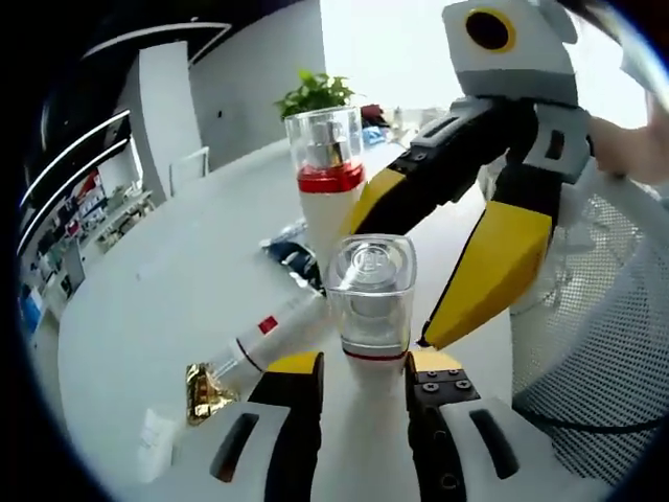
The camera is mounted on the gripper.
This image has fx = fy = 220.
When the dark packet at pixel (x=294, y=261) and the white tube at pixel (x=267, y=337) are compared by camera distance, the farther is the dark packet.
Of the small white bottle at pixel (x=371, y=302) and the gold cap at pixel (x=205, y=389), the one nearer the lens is the small white bottle.
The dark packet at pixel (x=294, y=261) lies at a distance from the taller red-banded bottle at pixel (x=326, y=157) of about 16.7 cm.
